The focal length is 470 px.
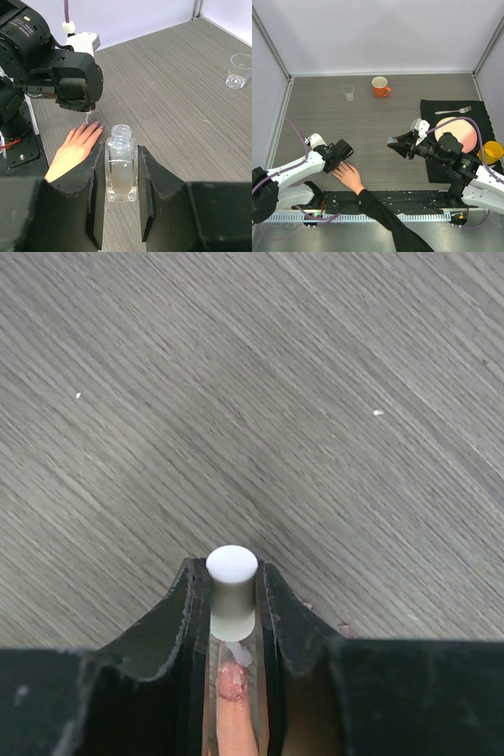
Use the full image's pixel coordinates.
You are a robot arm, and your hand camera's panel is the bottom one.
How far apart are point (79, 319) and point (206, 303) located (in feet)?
0.154

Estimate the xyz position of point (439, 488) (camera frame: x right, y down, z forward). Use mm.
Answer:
(71, -6, 177)

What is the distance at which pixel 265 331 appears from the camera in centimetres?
17.3

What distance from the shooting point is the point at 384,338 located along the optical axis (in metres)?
0.174

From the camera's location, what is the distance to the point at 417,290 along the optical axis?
0.569ft

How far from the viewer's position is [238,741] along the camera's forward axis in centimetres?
16.4

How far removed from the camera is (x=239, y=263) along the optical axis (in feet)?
0.563

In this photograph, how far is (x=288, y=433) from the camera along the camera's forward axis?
0.574 feet

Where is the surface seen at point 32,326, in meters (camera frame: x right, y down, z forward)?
(-0.081, -0.066, 0.171)

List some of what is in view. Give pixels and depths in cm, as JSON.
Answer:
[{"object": "white brush cap", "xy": [232, 577], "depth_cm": 13.2}]

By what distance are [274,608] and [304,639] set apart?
0.060ft

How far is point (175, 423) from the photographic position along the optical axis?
0.570 feet

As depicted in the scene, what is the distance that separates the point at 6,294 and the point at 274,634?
0.161m

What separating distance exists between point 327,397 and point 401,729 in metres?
0.155

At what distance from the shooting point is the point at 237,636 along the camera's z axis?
14.9 cm
